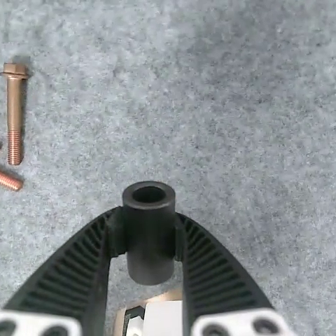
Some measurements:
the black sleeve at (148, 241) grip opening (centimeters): 2.6
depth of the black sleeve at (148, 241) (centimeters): 11.9
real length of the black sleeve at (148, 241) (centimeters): 4.3
